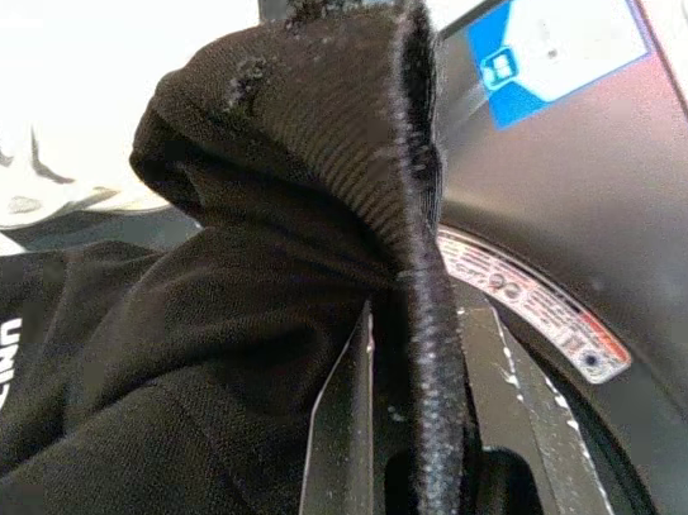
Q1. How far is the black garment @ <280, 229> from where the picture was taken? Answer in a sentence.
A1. The depth is 12.0 cm.

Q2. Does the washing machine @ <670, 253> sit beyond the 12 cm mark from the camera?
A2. Yes

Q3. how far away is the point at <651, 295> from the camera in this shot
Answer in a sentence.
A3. The camera is 20.1 cm from the point at <651, 295>.

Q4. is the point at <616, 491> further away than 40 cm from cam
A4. No

